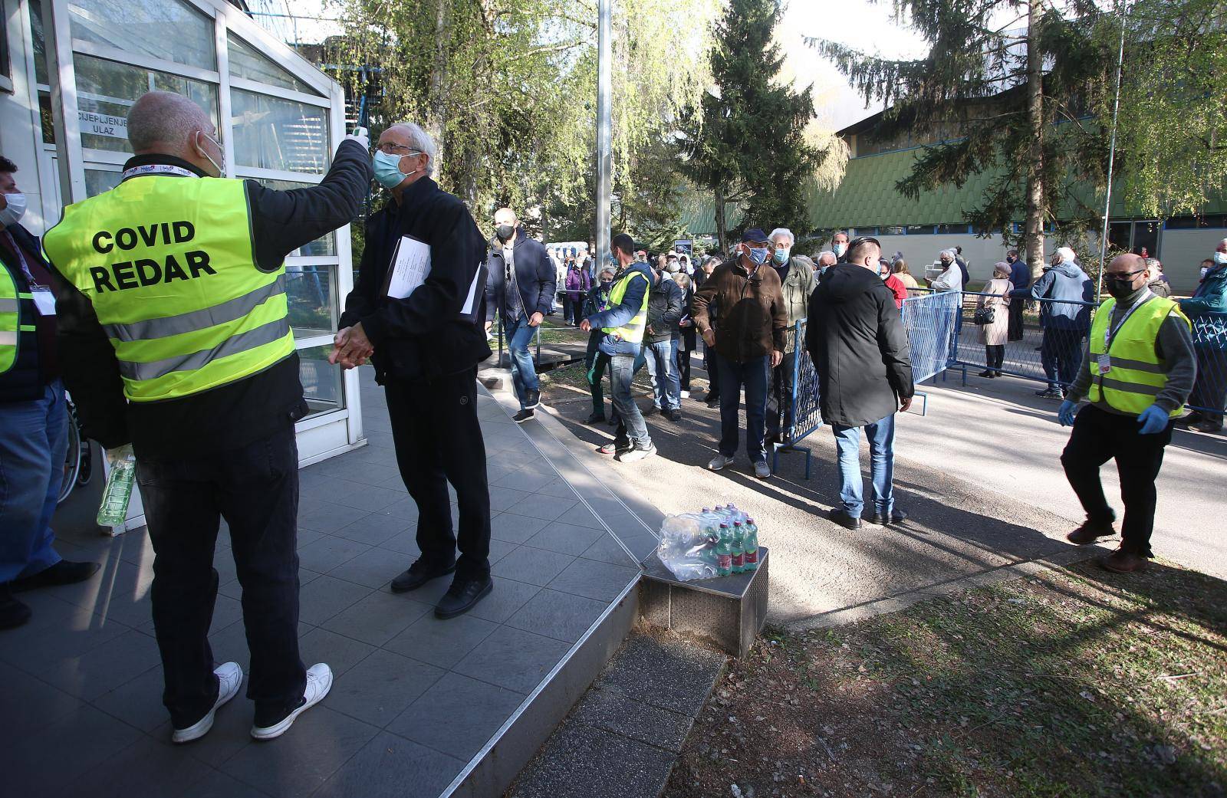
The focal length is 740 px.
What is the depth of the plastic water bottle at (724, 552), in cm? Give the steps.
Edge pixels: (723, 522), (724, 576)
Physical size ≈ 25.7 cm
Apparent size = √((724 - 723)² + (576 - 522)²) = 54 px
Distance = focal length · physical size / apparent size = 740 · 25.7 / 54 = 352.2 cm
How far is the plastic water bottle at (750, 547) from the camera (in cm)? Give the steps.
Edge pixels: (749, 516), (752, 571)
Physical size ≈ 26.3 cm
Apparent size = √((752 - 749)² + (571 - 516)²) = 55 px
Distance = focal length · physical size / apparent size = 740 · 26.3 / 55 = 353.9 cm
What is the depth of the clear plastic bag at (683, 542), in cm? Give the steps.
Edge pixels: (686, 513), (686, 581)
Physical size ≈ 33.5 cm
Apparent size = 581 - 513 = 68 px
Distance = focal length · physical size / apparent size = 740 · 33.5 / 68 = 364.6 cm
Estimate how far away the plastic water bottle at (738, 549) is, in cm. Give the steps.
Edge pixels: (738, 520), (738, 573)
Physical size ≈ 25.1 cm
Apparent size = 573 - 520 = 53 px
Distance = focal length · physical size / apparent size = 740 · 25.1 / 53 = 350.5 cm
